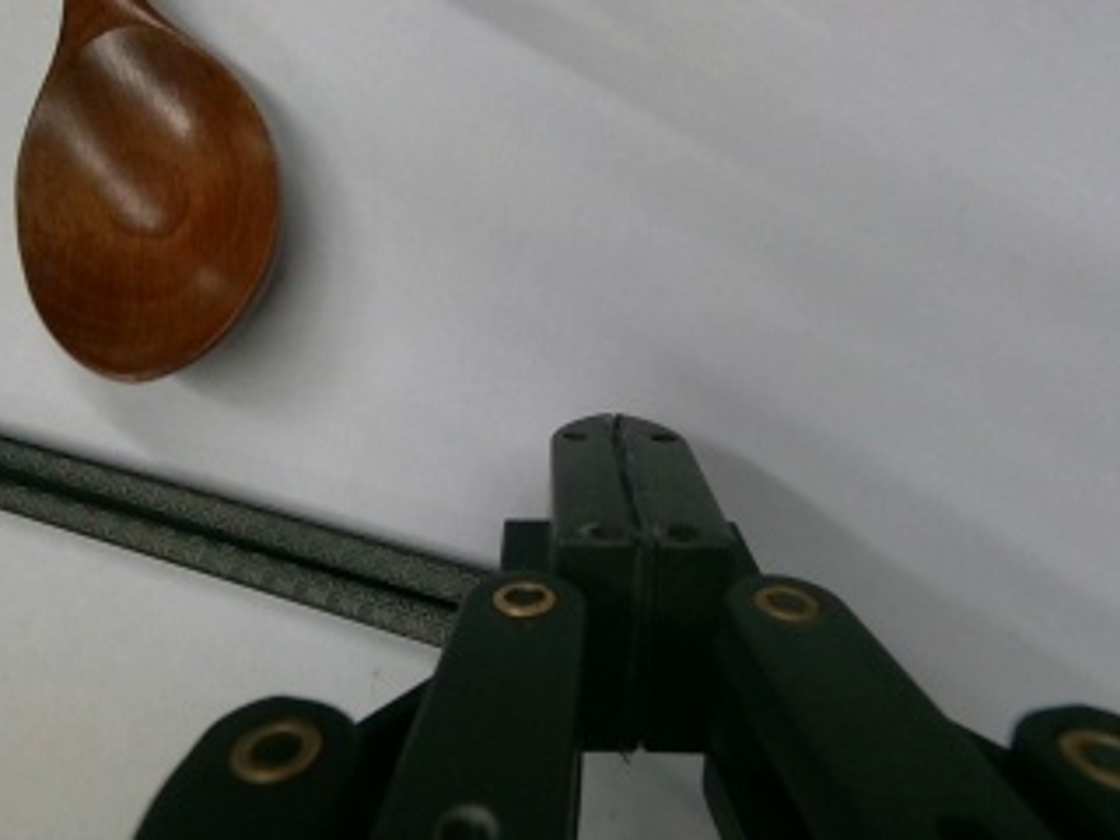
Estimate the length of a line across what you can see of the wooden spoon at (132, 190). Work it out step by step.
Physical size ≈ 4.1 cm
Opposite edges: (19, 190), (274, 190)
Size in pixels = 274 - 19 = 255 px
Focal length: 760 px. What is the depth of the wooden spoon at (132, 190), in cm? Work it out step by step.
Depth = focal length · physical size / size in pixels = 760 · 4.1 / 255 = 12.2 cm
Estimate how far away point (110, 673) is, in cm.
10.7
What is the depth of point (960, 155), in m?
0.120
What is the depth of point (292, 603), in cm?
10.9
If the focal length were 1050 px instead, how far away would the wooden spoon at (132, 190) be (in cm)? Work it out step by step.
Depth = focal length · physical size / size in pixels = 1050 · 4.1 / 255 = 16.9 cm
